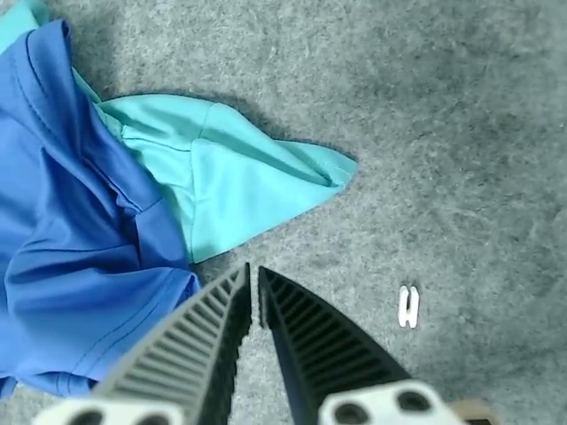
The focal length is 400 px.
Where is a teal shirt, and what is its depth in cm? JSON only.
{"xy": [231, 181], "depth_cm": 20.8}
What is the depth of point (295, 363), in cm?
8.7
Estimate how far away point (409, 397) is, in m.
0.072
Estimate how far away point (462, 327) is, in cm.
22.9
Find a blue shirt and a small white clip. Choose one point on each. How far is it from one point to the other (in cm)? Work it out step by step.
Blue shirt: pixel (93, 263), depth ≈ 19.6 cm
Small white clip: pixel (408, 310), depth ≈ 22.9 cm
Offset in the image plane ≈ 16.8 cm
Depth offset = 22.9 - 19.6 = 3.3 cm
Distance = √(offset in the image plane² + depth offset²) = √(16.8² + 3.3²) = 17.1 cm
